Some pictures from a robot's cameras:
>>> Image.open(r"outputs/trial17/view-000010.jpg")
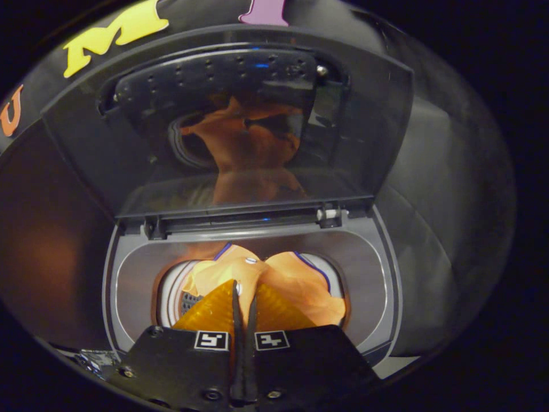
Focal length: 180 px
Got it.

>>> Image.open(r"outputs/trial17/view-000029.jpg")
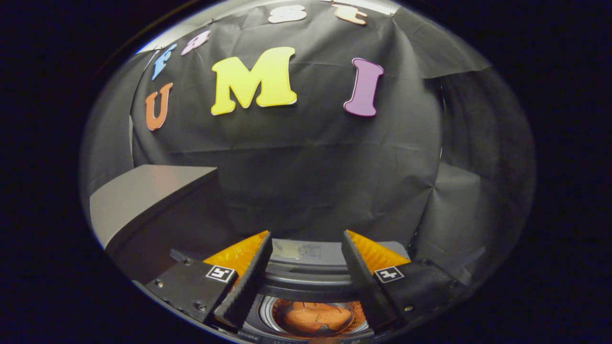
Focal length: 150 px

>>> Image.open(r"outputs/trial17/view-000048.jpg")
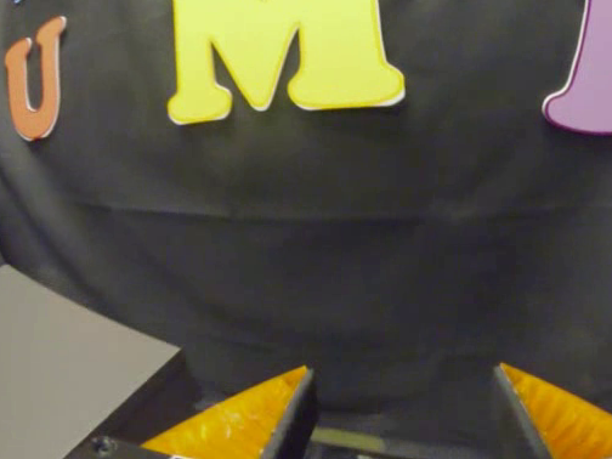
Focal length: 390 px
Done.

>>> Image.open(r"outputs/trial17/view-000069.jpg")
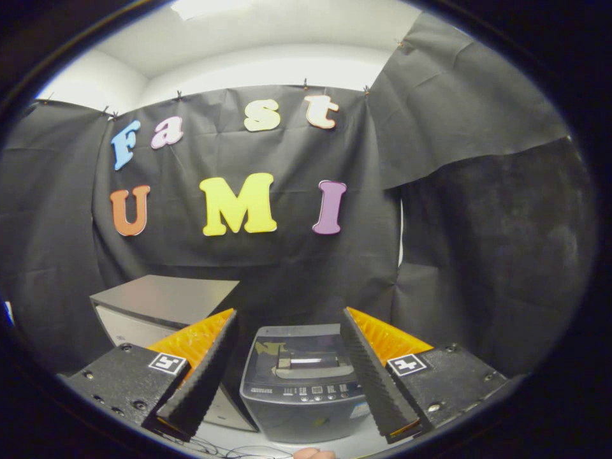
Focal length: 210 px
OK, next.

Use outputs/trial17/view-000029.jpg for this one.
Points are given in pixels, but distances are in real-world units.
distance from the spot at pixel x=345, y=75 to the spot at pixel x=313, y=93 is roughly 150 millimetres
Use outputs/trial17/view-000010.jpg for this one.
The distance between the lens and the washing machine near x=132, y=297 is 139 millimetres.
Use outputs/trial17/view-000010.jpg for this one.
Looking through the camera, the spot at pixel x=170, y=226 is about 202 millimetres away.
